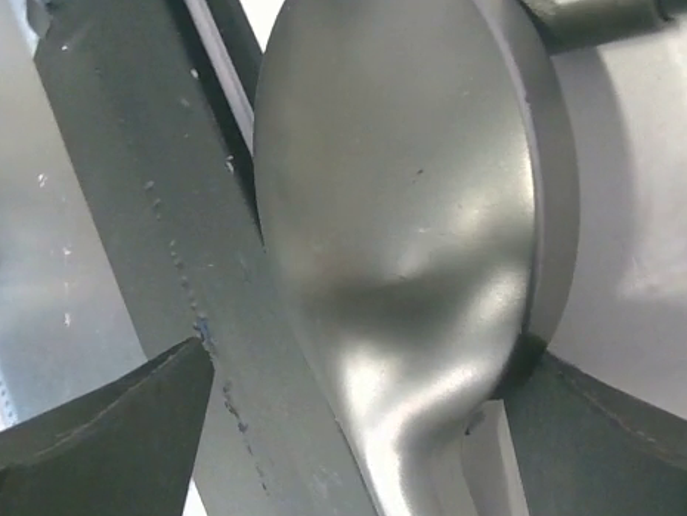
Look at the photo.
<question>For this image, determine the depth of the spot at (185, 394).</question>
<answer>5.0 inches.</answer>
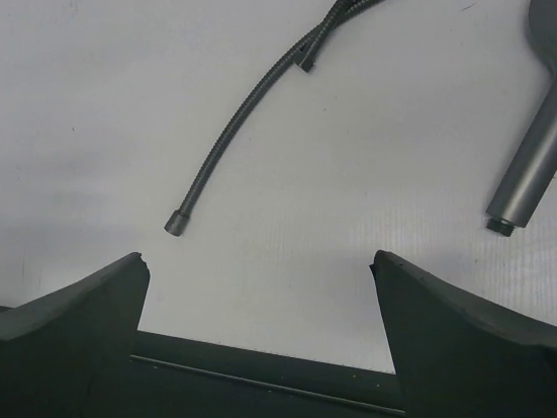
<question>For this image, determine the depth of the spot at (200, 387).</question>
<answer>17.3 inches.</answer>
